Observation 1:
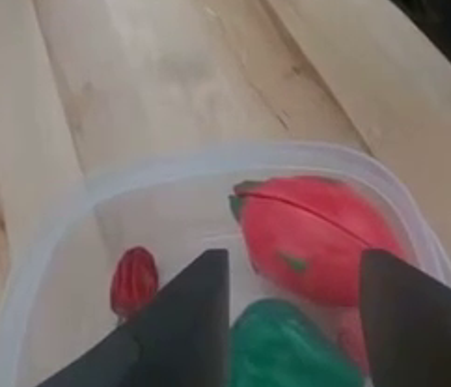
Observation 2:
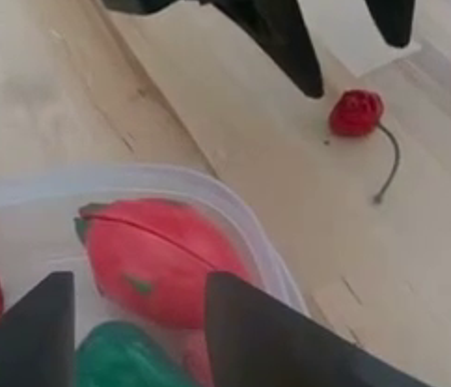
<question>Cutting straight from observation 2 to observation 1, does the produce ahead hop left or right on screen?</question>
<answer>right</answer>
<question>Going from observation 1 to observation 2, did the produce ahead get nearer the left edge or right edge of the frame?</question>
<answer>left edge</answer>
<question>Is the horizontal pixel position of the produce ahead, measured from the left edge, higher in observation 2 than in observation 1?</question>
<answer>no</answer>
